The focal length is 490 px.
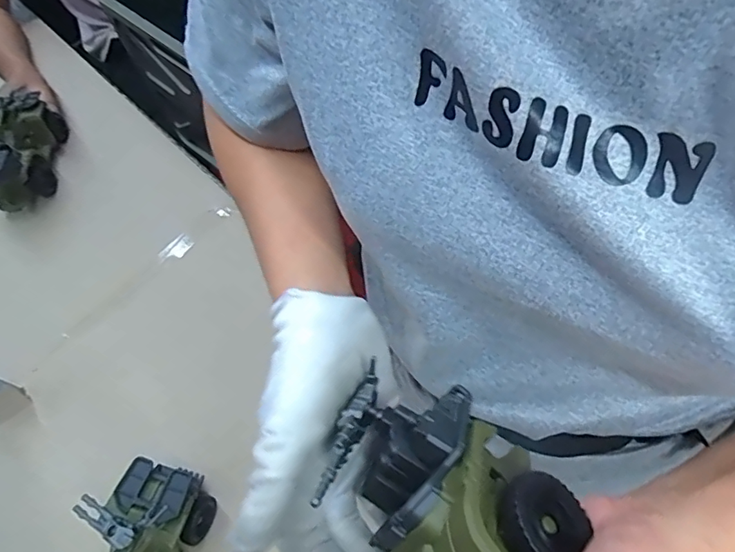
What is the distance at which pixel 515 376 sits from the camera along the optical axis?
274 mm

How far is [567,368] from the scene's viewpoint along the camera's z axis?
252mm

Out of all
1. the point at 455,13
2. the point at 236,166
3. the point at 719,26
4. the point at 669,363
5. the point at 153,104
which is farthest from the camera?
the point at 153,104

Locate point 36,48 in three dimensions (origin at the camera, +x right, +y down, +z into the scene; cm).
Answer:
(-69.6, -48.0, 106.5)

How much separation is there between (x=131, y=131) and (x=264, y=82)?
3.016 feet

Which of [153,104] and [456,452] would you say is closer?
[456,452]

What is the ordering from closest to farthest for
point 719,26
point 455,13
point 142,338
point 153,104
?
point 719,26 → point 455,13 → point 142,338 → point 153,104

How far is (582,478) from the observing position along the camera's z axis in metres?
0.34

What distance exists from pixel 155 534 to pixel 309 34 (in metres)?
0.46

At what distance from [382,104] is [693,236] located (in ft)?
0.43

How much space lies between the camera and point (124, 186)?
108.9 centimetres

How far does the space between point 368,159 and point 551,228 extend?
0.09m

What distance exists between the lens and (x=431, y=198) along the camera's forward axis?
21.7cm

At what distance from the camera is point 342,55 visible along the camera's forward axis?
0.687 ft

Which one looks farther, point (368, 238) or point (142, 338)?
point (142, 338)

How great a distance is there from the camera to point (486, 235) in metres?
0.21

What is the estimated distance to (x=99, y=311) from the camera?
678 mm

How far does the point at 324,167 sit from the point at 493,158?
86 millimetres

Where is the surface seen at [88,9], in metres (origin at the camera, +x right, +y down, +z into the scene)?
(-0.684, -0.655, 1.239)

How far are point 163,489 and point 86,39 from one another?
49.21 inches

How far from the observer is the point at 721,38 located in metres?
0.15

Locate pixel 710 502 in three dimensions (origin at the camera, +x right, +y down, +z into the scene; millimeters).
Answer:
(148, 97, 207)

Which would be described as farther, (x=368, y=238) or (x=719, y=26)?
(x=368, y=238)
